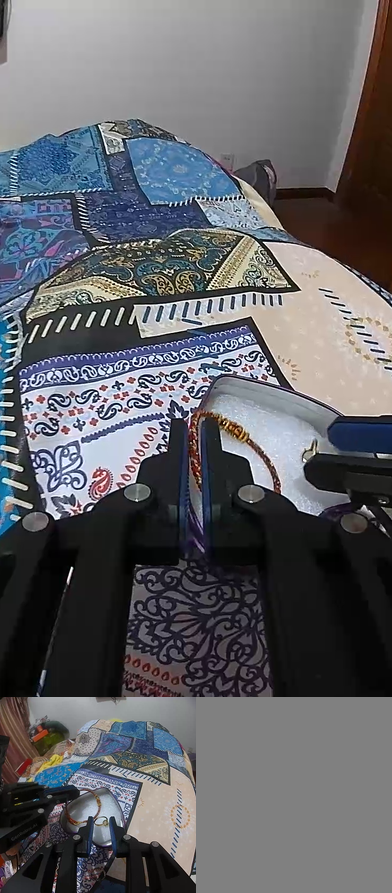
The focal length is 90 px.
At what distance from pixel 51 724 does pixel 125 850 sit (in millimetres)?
1818

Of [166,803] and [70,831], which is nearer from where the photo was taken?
[70,831]

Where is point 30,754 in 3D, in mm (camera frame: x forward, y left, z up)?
(1346, 1330, 800)

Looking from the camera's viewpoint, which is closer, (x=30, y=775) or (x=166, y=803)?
(x=166, y=803)

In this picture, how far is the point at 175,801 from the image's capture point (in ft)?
0.503

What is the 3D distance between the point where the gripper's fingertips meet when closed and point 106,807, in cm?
3.3

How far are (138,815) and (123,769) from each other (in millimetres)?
120

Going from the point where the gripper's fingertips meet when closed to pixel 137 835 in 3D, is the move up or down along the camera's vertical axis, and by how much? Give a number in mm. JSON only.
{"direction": "down", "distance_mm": 28}

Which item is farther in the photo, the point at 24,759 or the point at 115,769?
the point at 24,759

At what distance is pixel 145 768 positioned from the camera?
20.9cm

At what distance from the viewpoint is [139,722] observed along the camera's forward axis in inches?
19.07

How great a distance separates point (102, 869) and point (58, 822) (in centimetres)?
12.7

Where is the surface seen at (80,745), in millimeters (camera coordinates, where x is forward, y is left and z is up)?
(504, 109, 304)

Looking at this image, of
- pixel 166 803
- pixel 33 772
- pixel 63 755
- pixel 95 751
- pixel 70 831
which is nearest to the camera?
pixel 70 831

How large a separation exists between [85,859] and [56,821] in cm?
10.6

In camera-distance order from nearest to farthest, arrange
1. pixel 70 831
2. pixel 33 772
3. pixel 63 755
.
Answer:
pixel 70 831 → pixel 63 755 → pixel 33 772

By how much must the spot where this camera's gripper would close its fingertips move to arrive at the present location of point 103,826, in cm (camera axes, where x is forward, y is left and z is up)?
(1.3, -0.6, -1.1)

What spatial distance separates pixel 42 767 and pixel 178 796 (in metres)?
0.734

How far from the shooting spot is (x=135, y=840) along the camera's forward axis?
0.071m

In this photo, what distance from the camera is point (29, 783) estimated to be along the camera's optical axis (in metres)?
0.124

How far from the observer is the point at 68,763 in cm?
48.4

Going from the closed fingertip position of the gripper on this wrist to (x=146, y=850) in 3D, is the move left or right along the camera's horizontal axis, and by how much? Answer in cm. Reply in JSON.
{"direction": "right", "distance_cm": 3.7}

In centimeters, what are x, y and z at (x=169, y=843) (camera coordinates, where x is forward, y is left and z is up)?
(11.0, -12.5, -8.5)

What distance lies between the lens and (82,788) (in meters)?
0.215

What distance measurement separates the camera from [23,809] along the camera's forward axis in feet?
0.244

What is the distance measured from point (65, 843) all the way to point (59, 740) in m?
1.847

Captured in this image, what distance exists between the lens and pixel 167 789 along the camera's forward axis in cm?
17.5
